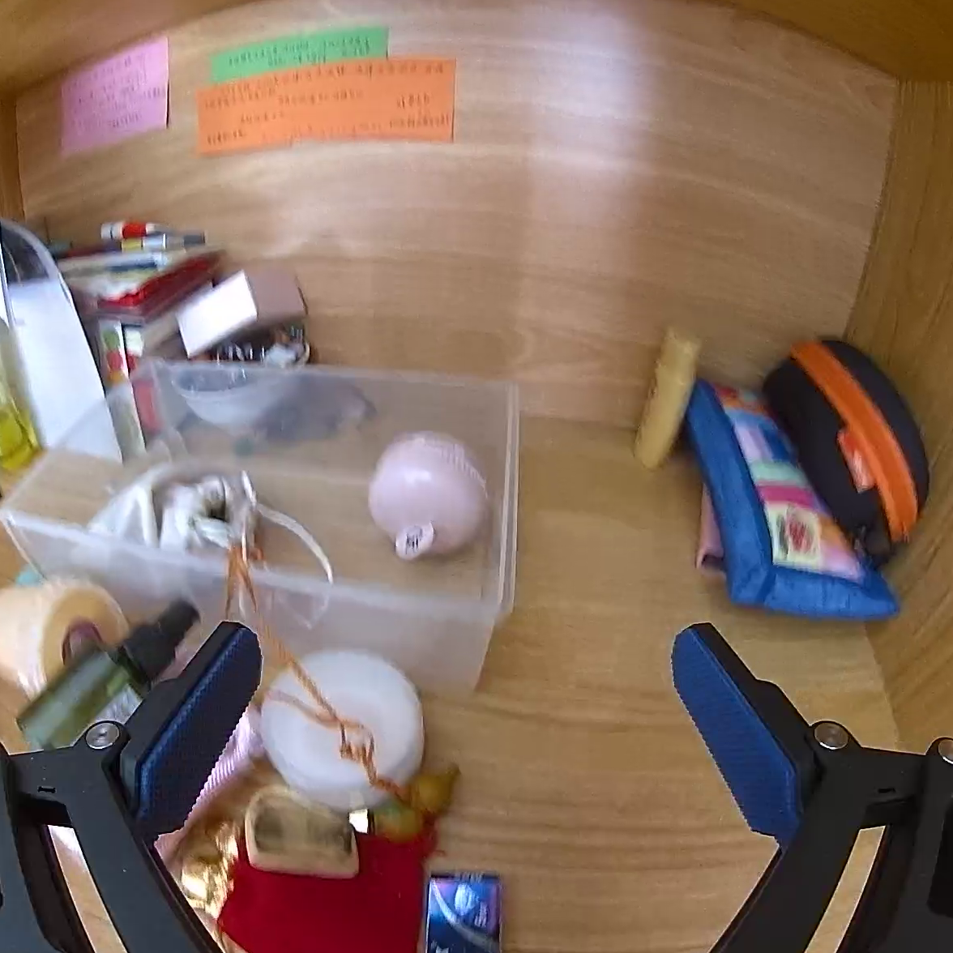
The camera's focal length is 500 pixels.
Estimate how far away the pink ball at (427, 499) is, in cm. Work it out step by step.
Physical span ≈ 6.4 cm
Opposite edges: (417, 432), (437, 556)
Span in the image = sqrt((437 - 417)^2 + (556 - 432)^2) = 126 px
Depth = focal length * physical span / span in the image = 500 * 6.4 / 126 = 25.4 cm
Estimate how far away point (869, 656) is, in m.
0.224
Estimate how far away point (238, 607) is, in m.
0.192
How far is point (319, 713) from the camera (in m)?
0.174
